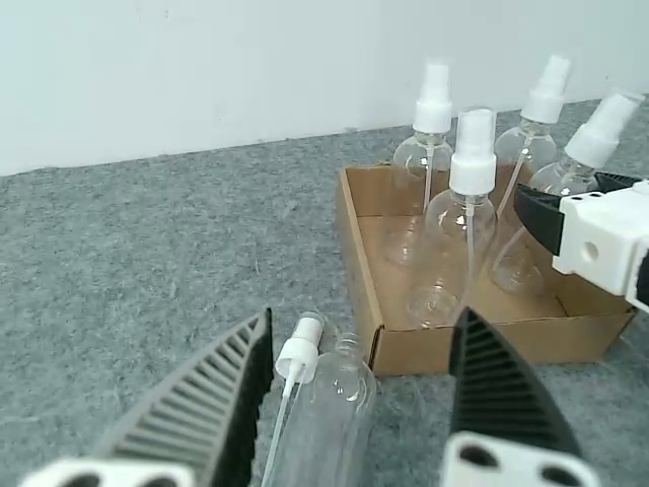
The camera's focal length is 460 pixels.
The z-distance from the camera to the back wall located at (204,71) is 42.5 cm.
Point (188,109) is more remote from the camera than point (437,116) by 16.7 cm.
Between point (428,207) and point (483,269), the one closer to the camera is point (428,207).
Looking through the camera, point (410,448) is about 25.3 cm away.
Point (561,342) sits 27.4 cm from the camera.
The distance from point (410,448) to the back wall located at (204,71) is 35.9 cm.
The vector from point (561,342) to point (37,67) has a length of 44.7 cm.
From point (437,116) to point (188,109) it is 26.5 cm.
